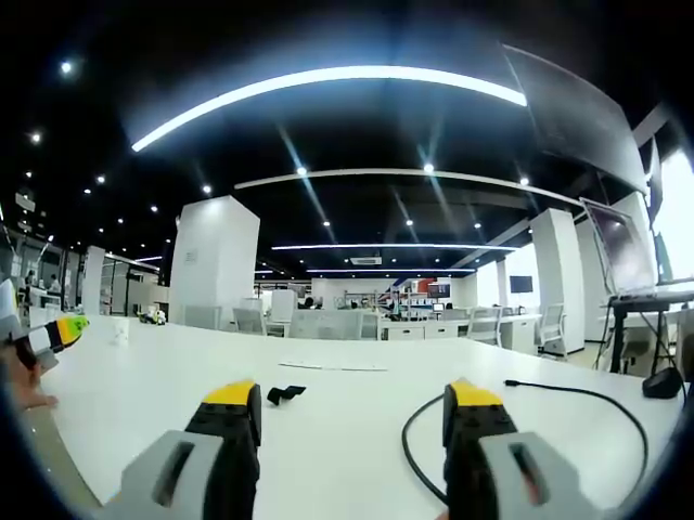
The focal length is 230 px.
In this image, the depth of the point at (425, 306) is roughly 5.28 metres.
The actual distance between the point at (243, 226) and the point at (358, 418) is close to 3.61 metres.
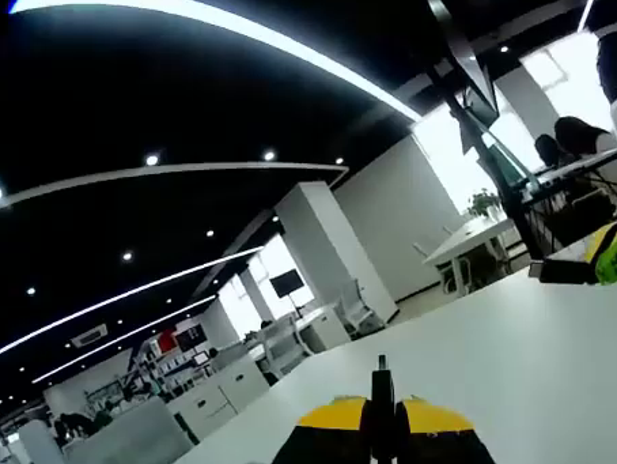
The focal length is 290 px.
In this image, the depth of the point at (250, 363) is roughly 2.11 metres.
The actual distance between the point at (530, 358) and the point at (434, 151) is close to 4.74 metres.
